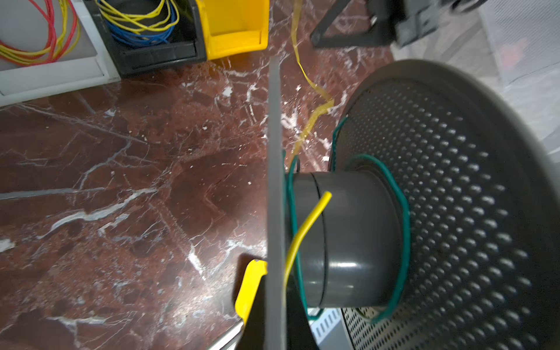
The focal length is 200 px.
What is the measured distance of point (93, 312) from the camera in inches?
9.48

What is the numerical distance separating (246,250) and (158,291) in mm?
132

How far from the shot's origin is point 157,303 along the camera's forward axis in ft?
0.89

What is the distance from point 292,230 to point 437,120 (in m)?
0.08

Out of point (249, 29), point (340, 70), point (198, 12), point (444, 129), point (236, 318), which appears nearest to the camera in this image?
point (444, 129)

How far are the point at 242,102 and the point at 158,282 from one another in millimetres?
298

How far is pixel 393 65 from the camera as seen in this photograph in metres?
0.11

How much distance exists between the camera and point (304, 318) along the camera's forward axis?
2.62 inches

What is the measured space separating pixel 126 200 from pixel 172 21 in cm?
26.1

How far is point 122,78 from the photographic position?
26.3 cm

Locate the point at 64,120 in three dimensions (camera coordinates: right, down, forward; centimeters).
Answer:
(-27.4, -6.5, 25.1)

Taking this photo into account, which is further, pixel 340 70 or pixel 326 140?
pixel 340 70

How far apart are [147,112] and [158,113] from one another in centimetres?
1.3

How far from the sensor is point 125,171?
27.3cm

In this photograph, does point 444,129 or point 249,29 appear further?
point 249,29

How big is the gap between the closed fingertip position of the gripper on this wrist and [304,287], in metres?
0.01

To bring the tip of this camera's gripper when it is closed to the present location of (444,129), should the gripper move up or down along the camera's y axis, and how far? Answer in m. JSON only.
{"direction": "up", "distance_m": 0.068}

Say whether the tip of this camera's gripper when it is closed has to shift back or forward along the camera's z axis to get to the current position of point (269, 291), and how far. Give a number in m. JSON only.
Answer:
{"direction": "back", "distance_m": 0.037}

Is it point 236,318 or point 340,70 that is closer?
point 236,318

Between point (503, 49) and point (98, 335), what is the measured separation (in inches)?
37.14

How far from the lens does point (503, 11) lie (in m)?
0.46

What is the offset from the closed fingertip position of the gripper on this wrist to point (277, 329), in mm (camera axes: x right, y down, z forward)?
(0, -12, -41)

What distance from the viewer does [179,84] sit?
31.8 centimetres

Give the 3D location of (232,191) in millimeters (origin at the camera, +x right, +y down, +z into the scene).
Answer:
(-80, 27, 335)

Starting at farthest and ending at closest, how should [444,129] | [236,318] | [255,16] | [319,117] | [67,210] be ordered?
[319,117]
[255,16]
[236,318]
[67,210]
[444,129]

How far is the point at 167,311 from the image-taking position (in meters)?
0.27

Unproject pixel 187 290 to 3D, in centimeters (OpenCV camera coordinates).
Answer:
(-13.4, 16.0, 28.8)
